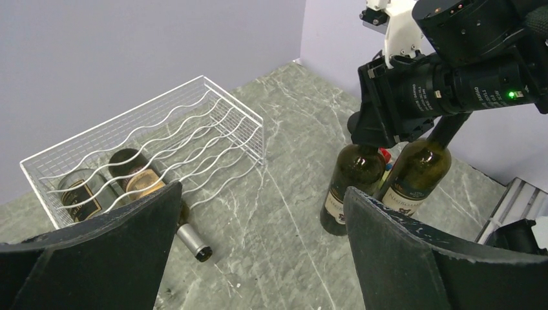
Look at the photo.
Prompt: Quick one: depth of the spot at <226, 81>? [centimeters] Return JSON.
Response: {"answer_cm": 80.9}

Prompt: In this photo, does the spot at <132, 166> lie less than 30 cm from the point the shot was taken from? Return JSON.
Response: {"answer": false}

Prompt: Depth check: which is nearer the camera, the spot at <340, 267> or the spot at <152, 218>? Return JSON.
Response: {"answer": "spot at <152, 218>"}

